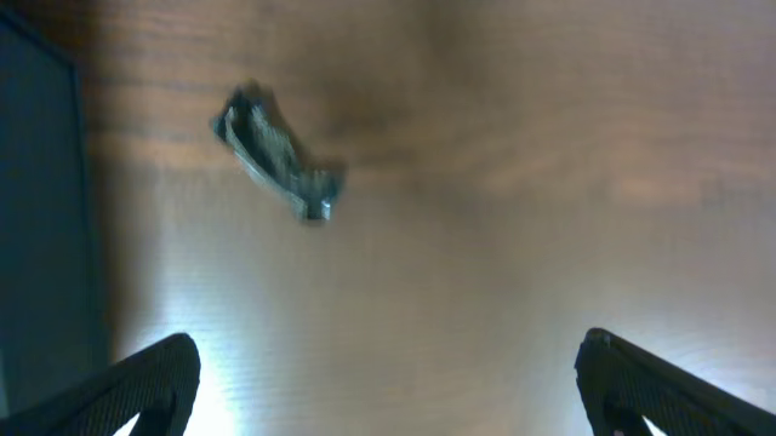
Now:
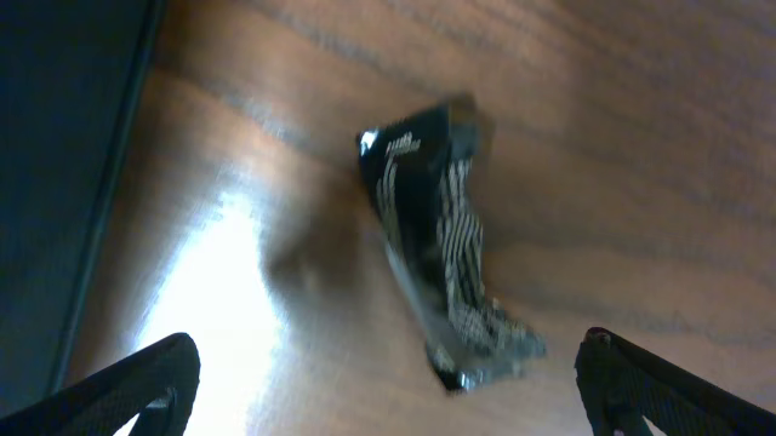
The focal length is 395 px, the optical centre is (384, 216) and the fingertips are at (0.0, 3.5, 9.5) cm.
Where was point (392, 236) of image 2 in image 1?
[242, 155]
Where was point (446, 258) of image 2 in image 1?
[274, 154]
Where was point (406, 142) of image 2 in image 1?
[231, 112]
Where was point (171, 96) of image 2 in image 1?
[104, 143]
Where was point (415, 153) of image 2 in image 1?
[234, 113]
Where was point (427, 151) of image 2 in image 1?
[240, 111]
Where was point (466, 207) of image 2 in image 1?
[269, 127]
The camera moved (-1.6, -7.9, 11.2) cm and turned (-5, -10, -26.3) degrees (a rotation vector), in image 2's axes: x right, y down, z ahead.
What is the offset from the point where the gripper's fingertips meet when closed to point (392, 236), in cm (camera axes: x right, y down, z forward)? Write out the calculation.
Match in image 1: (242, 155)
Lens distortion: small
With the camera's turn undone = (242, 155) rotated by (5, 10, 26.3) degrees = (359, 82)
Parallax in y = 82 - 236 = -154 px
Pixels from centre = 82 - 216 = -134 px
Depth = (focal length × move down - pixels from centre × move ahead) / parallax = (395 × (-7.9) - (-134) × 11.2) / (-154) = (-3120.5 - (-1500.8)) / (-154) = -1619.7 / (-154) = 10.5 cm
Right of the camera = (x - centre x) × depth / focal length = (392 - 384) × 10.5 / 395 = 0.2 cm
Down from the camera = (y - centre y) × depth / focal length = (236 - 216) × 10.5 / 395 = 0.5 cm
From the fingertips = (right, down, depth) - fingertips = (0.2, 0.5, 10.5) - (0.0, 3.5, 9.5) = (0.2, -3.0, 1.0) cm
If I closed now, would that point be between the fingertips? no
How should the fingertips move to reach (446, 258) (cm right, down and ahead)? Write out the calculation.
Match in image 1: (274, 154)
Lens distortion: small
With the camera's turn undone = (274, 154) rotated by (5, 10, 26.3) degrees = (388, 94)
Parallax in y = 94 - 258 = -164 px
Pixels from centre = 94 - 216 = -122 px
Depth = (focal length × move down - pixels from centre × move ahead) / parallax = (395 × (-7.9) - (-122) × 11.2) / (-164) = (-3120.5 - (-1366.4)) / (-164) = -1754.1 / (-164) = 10.7 cm
Right of the camera = (x - centre x) × depth / focal length = (446 - 384) × 10.7 / 395 = 1.7 cm
Down from the camera = (y - centre y) × depth / focal length = (258 - 216) × 10.7 / 395 = 1.1 cm
From the fingertips = (right, down, depth) - fingertips = (1.7, 1.1, 10.7) - (0.0, 3.5, 9.5) = (1.7, -2.4, 1.2) cm
If I closed now, would that point be between the fingertips? no
